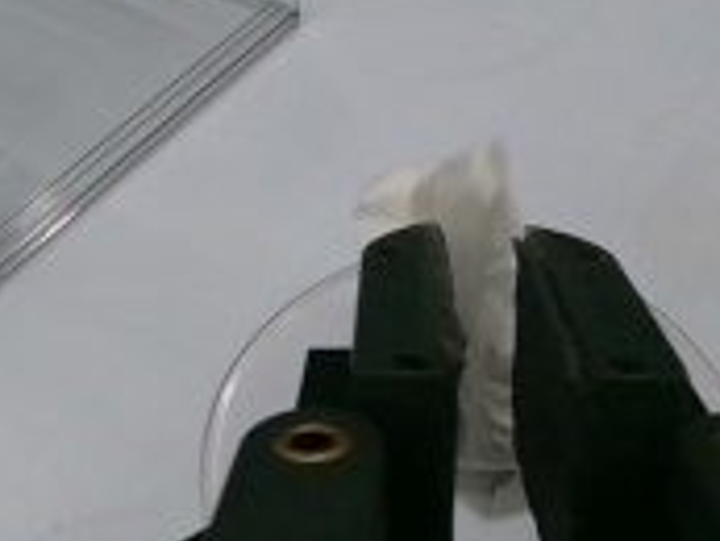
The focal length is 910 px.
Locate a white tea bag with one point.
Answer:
[472,222]

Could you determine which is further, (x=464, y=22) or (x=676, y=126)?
(x=464, y=22)

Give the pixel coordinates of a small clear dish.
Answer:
[251,380]

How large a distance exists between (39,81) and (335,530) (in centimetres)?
21.4

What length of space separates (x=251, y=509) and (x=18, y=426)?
0.18 metres

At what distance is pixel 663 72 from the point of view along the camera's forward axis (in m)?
0.31

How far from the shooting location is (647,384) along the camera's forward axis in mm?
76

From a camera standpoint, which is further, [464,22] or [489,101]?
[464,22]

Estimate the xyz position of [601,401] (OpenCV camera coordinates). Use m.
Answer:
(0.021, 0.011, 0.076)

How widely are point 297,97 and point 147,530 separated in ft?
0.52

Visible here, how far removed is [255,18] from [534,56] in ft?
0.33

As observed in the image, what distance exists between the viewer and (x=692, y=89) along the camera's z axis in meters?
0.31

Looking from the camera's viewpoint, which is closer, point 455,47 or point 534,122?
point 534,122

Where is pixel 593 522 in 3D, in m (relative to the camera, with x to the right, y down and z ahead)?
(0.021, 0.022, 0.079)

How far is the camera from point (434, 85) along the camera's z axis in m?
0.32

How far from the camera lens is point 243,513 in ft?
0.21

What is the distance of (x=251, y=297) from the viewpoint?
255 mm

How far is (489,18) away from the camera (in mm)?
340

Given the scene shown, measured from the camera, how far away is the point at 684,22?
0.33m
